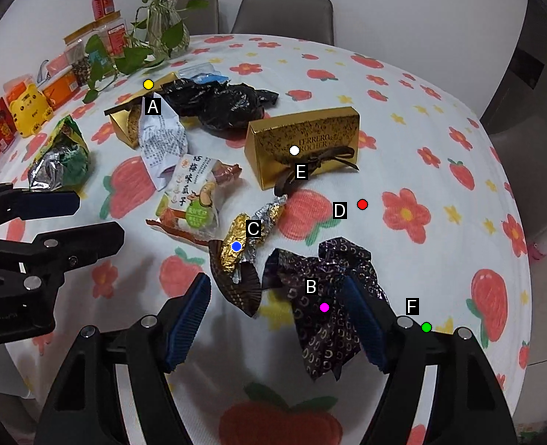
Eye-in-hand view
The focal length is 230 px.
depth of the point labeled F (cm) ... 13.0
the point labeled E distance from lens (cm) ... 17.3
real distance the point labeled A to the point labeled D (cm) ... 39.4
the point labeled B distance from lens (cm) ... 11.4
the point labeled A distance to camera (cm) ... 30.1
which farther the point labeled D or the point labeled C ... point labeled D
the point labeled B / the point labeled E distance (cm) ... 11.9
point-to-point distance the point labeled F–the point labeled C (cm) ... 15.3
